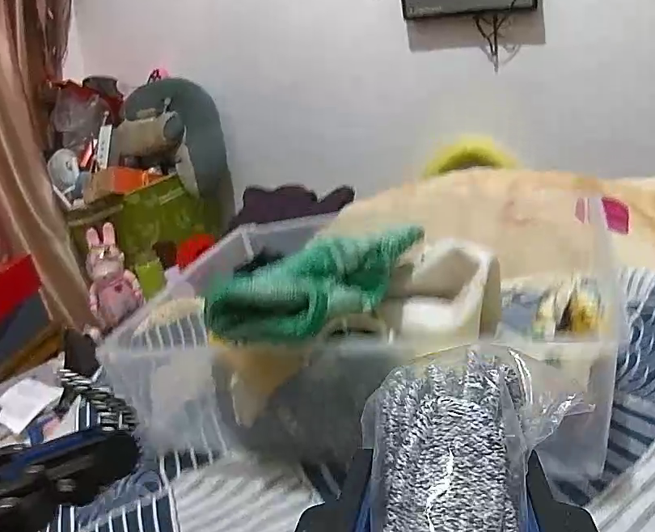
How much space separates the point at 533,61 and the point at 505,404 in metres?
1.483

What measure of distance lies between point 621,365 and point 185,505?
0.239 metres

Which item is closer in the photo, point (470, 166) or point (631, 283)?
point (631, 283)

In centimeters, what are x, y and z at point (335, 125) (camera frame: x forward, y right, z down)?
(167.2, 1.4, -47.9)

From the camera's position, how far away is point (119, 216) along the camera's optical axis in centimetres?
157.3

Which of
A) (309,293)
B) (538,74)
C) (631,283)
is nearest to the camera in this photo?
(309,293)

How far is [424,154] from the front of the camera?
1585 millimetres

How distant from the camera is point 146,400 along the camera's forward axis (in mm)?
256

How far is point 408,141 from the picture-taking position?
1.587 m

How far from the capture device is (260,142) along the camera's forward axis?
1812mm

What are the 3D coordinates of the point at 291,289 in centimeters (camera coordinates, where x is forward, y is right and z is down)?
(18.3, -1.3, 0.8)

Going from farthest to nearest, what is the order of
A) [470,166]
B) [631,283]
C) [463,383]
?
[470,166] > [631,283] > [463,383]

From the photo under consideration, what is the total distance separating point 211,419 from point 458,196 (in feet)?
2.049

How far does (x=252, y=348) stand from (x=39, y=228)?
179.1cm

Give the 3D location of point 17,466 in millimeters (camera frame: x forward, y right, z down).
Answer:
(143, -115, 62)

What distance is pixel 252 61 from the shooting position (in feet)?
5.555

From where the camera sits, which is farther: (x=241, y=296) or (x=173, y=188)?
(x=173, y=188)

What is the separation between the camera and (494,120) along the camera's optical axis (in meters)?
1.444

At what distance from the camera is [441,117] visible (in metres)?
1.513

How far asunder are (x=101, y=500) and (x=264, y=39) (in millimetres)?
1671

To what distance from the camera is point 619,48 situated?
1183 millimetres

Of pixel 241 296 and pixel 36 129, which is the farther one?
pixel 36 129

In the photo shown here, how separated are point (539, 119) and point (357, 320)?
1.401 meters
